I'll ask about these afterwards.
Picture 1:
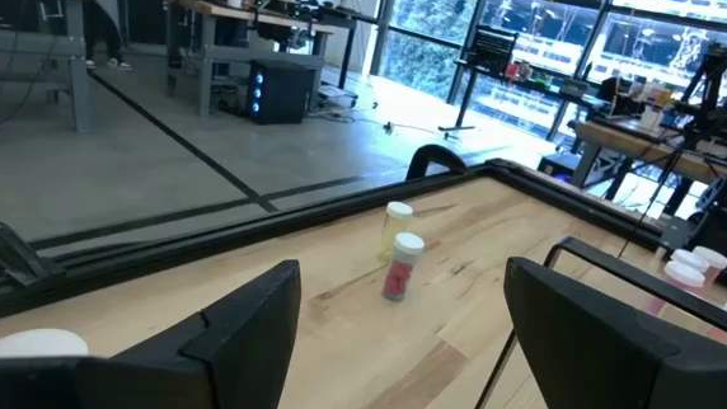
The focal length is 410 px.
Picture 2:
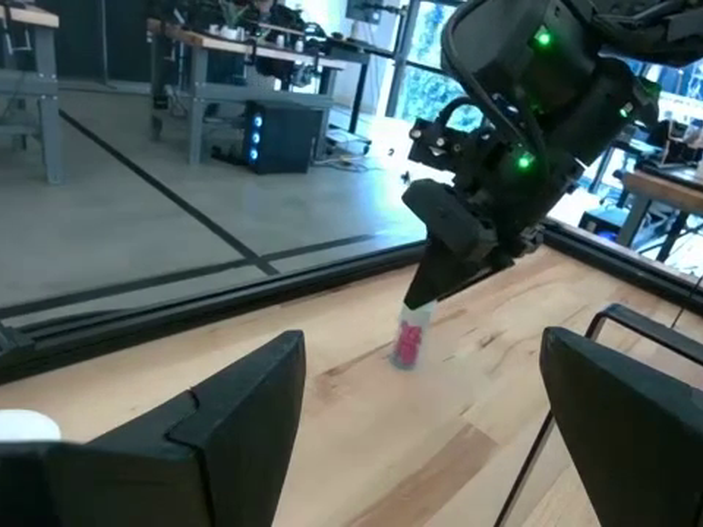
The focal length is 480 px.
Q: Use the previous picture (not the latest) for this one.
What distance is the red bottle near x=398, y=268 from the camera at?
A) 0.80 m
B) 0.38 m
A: B) 0.38 m
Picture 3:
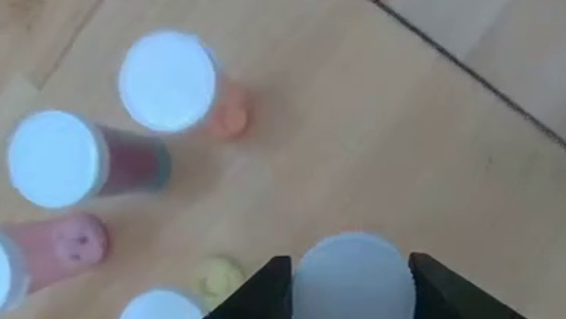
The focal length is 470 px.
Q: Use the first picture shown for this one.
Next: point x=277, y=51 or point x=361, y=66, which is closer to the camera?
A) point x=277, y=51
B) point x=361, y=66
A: A) point x=277, y=51
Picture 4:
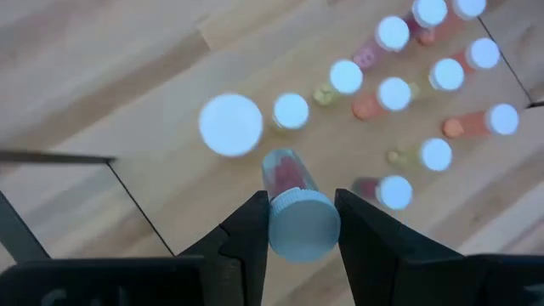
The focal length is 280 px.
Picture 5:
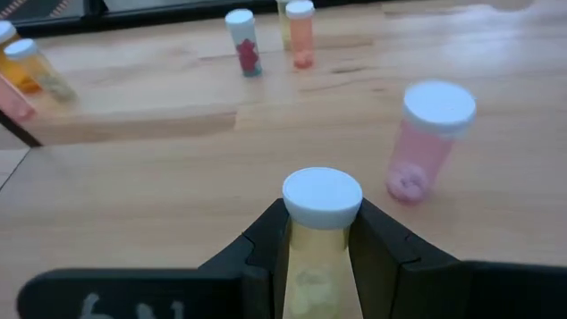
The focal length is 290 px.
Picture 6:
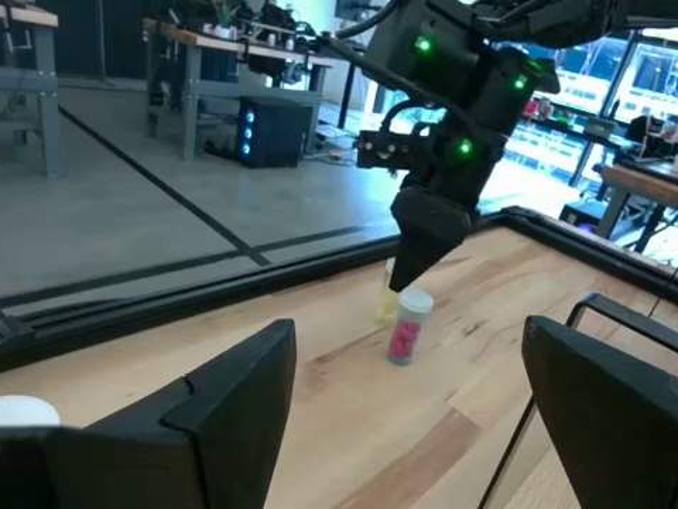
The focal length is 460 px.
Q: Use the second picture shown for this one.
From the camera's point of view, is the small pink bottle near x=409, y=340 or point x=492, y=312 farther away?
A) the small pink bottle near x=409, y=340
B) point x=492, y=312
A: B) point x=492, y=312
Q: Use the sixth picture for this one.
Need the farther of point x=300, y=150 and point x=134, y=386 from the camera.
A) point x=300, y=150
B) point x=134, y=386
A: A) point x=300, y=150
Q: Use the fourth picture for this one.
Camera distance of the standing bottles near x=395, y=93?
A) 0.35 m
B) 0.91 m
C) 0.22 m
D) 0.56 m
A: C) 0.22 m
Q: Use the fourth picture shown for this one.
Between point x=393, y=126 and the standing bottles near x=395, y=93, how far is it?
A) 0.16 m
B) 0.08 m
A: B) 0.08 m
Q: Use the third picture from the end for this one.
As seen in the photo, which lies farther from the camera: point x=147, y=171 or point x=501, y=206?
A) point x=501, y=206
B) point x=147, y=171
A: A) point x=501, y=206
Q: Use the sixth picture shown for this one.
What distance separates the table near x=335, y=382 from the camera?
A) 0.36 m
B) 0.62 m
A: A) 0.36 m
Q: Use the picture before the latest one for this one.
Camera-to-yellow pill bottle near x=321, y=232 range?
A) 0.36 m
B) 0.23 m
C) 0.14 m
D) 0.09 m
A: D) 0.09 m
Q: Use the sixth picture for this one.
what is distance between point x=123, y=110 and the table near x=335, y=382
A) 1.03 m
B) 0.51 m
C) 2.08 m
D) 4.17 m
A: D) 4.17 m
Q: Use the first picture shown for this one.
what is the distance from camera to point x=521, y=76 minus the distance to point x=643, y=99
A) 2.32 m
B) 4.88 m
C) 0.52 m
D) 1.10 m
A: D) 1.10 m
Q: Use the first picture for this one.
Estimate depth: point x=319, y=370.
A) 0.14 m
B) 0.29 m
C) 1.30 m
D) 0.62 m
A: B) 0.29 m
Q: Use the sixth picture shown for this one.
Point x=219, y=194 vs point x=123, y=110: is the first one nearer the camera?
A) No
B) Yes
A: B) Yes
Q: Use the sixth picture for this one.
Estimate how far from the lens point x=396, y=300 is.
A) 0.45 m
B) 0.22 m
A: A) 0.45 m
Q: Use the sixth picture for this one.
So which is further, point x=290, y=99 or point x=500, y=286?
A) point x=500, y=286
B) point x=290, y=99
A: B) point x=290, y=99
